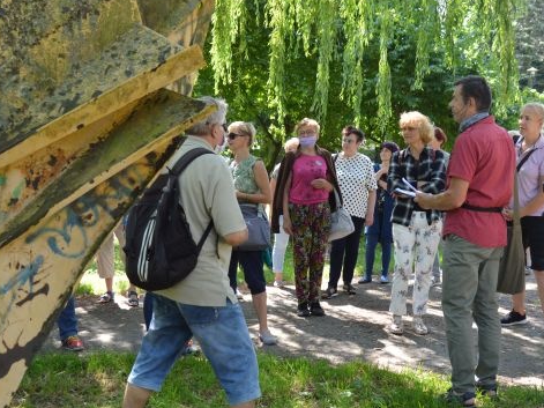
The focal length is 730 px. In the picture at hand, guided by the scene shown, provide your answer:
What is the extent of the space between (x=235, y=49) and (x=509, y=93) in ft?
26.5

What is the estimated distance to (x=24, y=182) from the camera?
2017 millimetres

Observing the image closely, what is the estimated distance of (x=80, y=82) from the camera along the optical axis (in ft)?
6.47

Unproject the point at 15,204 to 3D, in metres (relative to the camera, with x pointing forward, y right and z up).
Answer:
(2.00, -0.70, 0.00)

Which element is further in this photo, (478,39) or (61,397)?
(478,39)

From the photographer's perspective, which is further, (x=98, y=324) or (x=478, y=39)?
(x=98, y=324)

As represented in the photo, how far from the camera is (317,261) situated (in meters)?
7.60

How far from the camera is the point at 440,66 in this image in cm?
1611

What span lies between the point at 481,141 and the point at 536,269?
9.33 feet

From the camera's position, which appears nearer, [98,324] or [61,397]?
[61,397]

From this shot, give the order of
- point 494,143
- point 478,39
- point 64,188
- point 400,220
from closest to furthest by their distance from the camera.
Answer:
point 64,188
point 494,143
point 478,39
point 400,220

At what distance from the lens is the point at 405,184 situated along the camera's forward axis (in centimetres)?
622

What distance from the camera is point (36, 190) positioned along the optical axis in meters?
2.04

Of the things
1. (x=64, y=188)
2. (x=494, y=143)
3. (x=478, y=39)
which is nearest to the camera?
(x=64, y=188)

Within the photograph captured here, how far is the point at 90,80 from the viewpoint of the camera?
1.97 metres

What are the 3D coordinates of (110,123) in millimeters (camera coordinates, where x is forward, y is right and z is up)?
(2135, -474, 237)

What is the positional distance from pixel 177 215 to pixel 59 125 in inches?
71.6

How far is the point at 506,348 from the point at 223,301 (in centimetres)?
359

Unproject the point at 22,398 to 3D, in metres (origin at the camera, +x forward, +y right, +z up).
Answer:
(4.91, -1.67, -1.30)

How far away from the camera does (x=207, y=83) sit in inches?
619

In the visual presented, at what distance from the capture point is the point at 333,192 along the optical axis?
24.7 feet

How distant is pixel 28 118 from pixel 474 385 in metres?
3.70

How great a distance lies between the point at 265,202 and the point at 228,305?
2.74 metres
